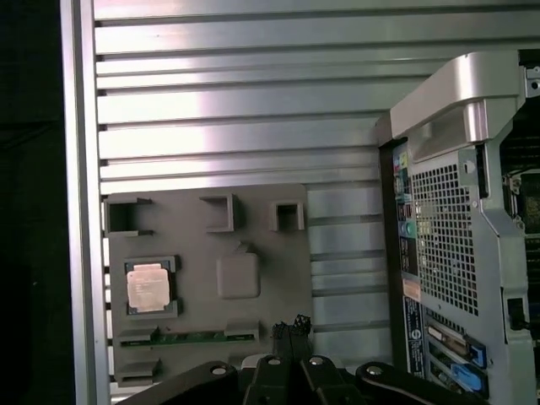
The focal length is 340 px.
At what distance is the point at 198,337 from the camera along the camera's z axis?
0.350 metres

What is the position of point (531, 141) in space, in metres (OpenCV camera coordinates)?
(0.289, -0.072, 0.363)

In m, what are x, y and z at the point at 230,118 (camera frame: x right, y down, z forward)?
(-0.043, -0.100, 0.378)

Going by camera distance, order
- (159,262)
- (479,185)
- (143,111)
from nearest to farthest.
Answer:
(479,185) < (159,262) < (143,111)

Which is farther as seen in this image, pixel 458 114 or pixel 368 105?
pixel 368 105

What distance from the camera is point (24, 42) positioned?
121.9cm

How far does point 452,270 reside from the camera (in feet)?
0.858

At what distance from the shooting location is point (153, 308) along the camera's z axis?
0.349 metres

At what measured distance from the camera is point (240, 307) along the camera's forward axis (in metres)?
0.366

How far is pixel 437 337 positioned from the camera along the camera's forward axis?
0.323 m

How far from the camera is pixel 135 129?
37.5cm

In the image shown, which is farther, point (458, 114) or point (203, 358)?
point (203, 358)

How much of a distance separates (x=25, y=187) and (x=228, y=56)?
1183mm

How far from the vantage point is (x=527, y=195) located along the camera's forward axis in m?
0.361

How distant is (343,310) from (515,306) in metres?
0.189

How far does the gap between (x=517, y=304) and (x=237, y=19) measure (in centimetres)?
37.7

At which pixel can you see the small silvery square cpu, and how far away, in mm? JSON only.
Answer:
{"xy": [148, 288], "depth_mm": 348}

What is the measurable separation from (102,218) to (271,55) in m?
0.266
